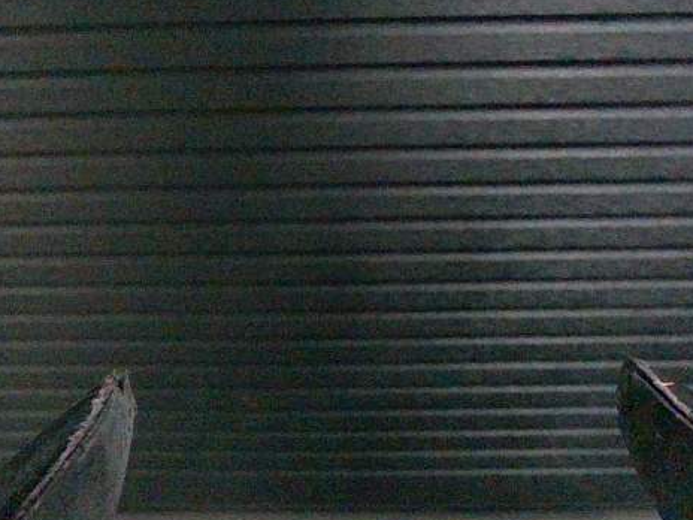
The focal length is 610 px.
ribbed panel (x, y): [320, 172]
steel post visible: No
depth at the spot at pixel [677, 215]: 35 centimetres
